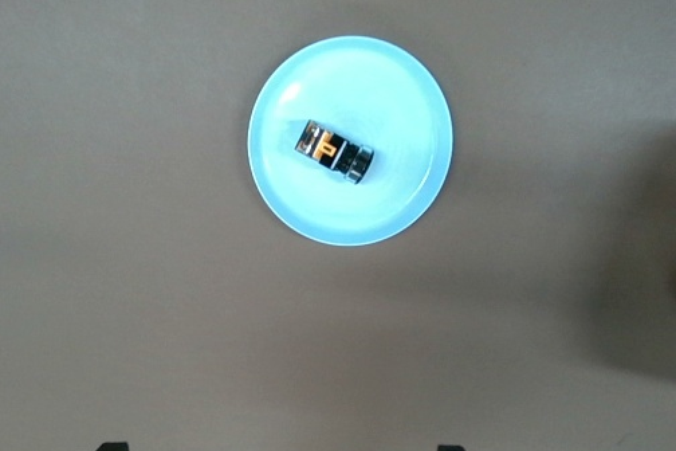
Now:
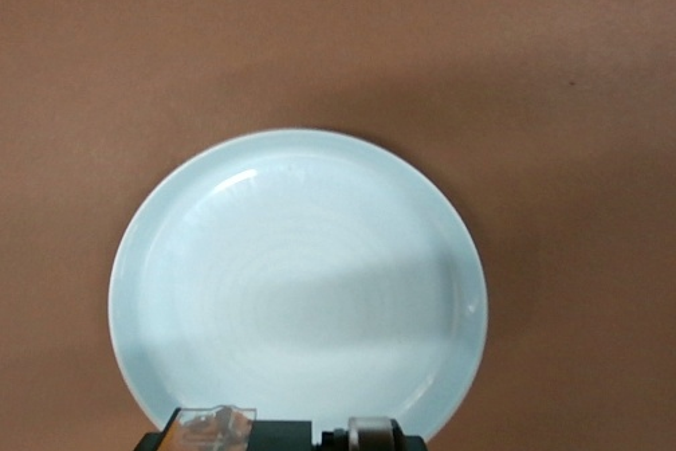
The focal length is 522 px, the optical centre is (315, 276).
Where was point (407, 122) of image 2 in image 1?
[436, 59]
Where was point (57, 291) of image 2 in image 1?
[221, 95]
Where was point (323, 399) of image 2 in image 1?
[347, 199]
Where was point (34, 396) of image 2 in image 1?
[184, 153]
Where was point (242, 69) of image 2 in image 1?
[362, 4]
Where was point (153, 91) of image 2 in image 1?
[312, 1]
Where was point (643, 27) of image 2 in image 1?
[564, 47]
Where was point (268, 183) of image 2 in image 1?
[357, 68]
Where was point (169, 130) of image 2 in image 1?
[313, 24]
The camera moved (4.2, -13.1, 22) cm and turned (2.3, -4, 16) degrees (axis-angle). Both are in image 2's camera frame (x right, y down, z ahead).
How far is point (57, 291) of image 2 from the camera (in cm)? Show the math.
In image 1: (221, 95)
Lens distortion: small
Corrected for the turn = (221, 95) rotated by (-2.3, 4, -16) degrees = (217, 147)
Shift in x = 217 - 57 = 160 px
Pixels from centre = 217 - 315 = -98 px
Depth = (focal length × move right - pixels from centre × move ahead) / shift = (522 × 4.2 - (-98) × 22) / 160 = (2192.4 - (-2156)) / 160 = 4348.4 / 160 = 27.2 cm
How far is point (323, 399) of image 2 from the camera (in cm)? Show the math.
In image 1: (347, 199)
Lens distortion: small
Corrected for the turn = (347, 199) rotated by (-2.3, 4, -16) degrees = (363, 209)
Shift in y = 209 - 399 = -190 px
Pixels from centre = 209 - 276 = -67 px
Depth = (focal length × move down - pixels from centre × move ahead) / shift = (522 × (-13.1) - (-67) × 22) / (-190) = (-6838.2 - (-1474)) / (-190) = -5364.2 / (-190) = 28.2 cm
